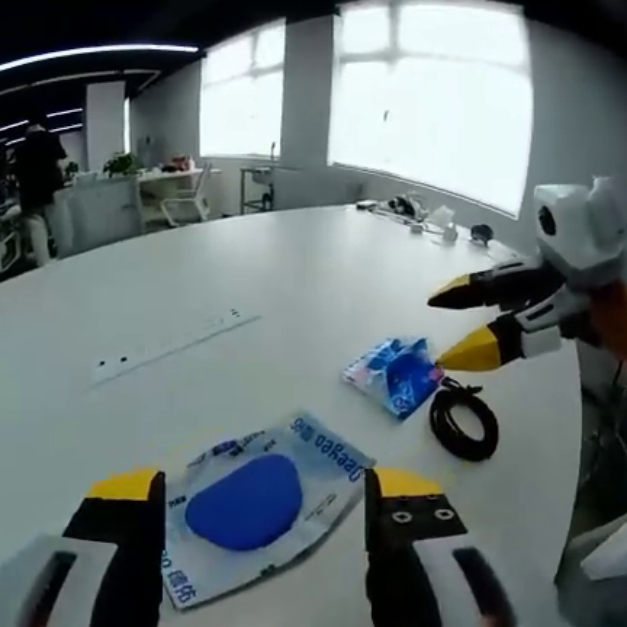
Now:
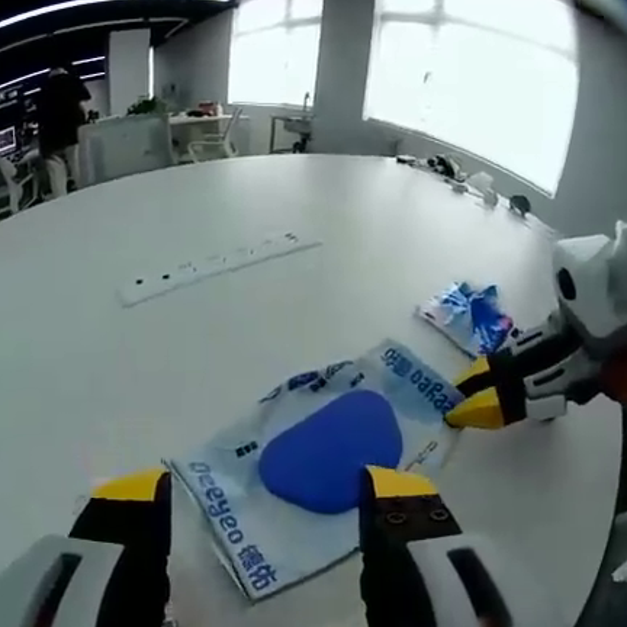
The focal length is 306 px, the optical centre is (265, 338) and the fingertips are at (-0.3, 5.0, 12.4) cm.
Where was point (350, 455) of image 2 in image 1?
[259, 506]
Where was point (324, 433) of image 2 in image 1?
[238, 489]
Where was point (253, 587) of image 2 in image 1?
[179, 600]
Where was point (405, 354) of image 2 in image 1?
[310, 422]
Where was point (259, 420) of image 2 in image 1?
[187, 480]
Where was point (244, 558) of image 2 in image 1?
[172, 579]
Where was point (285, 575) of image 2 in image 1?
[203, 593]
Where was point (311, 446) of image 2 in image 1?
[225, 499]
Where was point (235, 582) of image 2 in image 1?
[168, 595]
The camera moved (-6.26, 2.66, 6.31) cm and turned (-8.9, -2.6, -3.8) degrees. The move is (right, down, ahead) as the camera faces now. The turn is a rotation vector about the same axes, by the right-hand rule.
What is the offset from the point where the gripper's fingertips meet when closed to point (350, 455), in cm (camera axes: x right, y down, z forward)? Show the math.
In image 1: (259, 506)
Lens distortion: too large to triangulate
Depth by eye ≈ 19.2 cm
Right of the camera ≈ 5.8 cm
Down from the camera ≈ 7.9 cm
From the fingertips = (right, down, depth) - fingertips = (5.8, 7.9, 19.2) - (-0.3, 5.0, 12.4) = (6.1, 2.9, 6.8) cm
Would closing now pinch that exact spot? no
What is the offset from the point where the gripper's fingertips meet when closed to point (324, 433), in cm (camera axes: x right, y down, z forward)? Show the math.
In image 1: (238, 489)
Lens distortion: too large to triangulate
Depth by eye ≈ 20.4 cm
Right of the camera ≈ 4.1 cm
Down from the camera ≈ 6.6 cm
From the fingertips = (right, down, depth) - fingertips = (4.1, 6.6, 20.4) - (-0.3, 5.0, 12.4) = (4.4, 1.6, 8.0) cm
Would closing now pinch that exact spot? no
